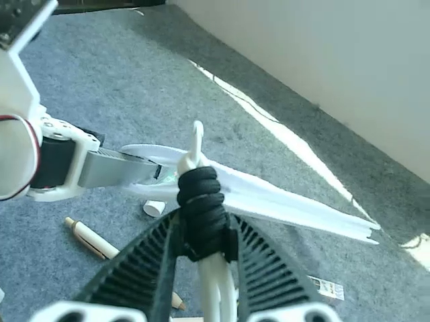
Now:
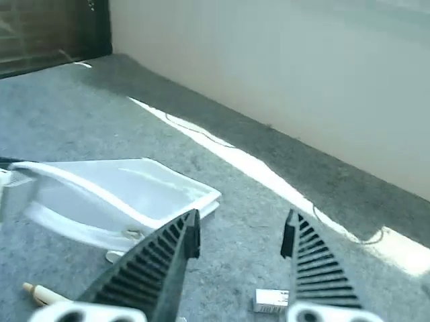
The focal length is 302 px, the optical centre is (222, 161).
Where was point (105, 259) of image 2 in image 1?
[142, 210]
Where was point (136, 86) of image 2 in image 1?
[186, 43]
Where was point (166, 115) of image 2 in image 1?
[214, 78]
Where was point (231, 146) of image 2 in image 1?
[276, 121]
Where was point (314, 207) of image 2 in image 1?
[353, 199]
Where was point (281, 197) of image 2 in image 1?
[320, 182]
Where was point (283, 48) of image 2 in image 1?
[352, 25]
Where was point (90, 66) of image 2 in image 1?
[143, 14]
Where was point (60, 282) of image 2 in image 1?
[98, 223]
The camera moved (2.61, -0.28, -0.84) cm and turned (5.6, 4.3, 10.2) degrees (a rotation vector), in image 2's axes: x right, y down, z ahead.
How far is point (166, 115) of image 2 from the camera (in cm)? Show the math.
In image 1: (214, 78)
Lens distortion: small
With the camera's turn undone = (214, 78) rotated by (-5.6, -4.3, -10.2) degrees = (180, 113)
Disparity in x = 180 - 166 = 14 px
Pixels from centre = 180 - 222 = -42 px
Depth = (focal length × move right - pixels from centre × move ahead) / disparity = (302 × 2.61 - (-42) × (-0.84)) / 14 = (788.22 - 35.28) / 14 = 752.94 / 14 = 53.8 cm
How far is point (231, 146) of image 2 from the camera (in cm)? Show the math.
In image 1: (276, 121)
Lens distortion: small
With the camera's turn undone = (276, 121) rotated by (-5.6, -4.3, -10.2) degrees = (247, 144)
Disparity in x = 247 - 231 = 16 px
Pixels from centre = 247 - 222 = 25 px
Depth = (focal length × move right - pixels from centre × move ahead) / disparity = (302 × 2.61 - 25 × (-0.84)) / 16 = (788.22 - (-21)) / 16 = 809.22 / 16 = 50.6 cm
